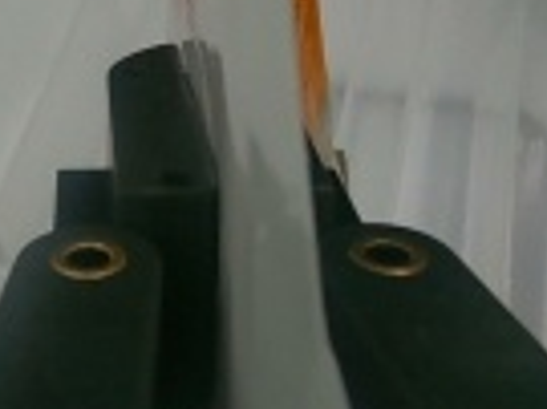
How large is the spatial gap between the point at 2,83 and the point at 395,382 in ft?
1.002

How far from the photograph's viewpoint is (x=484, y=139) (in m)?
0.374

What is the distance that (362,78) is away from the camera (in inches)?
15.18

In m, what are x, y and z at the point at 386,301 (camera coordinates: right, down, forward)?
(0.009, 0.008, 0.075)

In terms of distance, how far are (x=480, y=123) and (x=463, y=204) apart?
40mm

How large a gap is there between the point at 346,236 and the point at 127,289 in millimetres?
22

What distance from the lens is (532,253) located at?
349 millimetres

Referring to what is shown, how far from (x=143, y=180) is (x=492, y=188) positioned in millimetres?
291

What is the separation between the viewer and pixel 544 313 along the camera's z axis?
1.104ft

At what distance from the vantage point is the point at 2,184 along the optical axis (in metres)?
0.347

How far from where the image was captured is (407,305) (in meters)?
0.075

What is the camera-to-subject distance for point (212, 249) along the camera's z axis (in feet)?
0.290

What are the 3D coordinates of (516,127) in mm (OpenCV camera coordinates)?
(97, -32, 376)

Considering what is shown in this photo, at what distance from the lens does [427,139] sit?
375mm

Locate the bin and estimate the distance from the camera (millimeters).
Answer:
[528, 6], 332 millimeters

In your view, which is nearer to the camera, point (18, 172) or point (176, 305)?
point (176, 305)
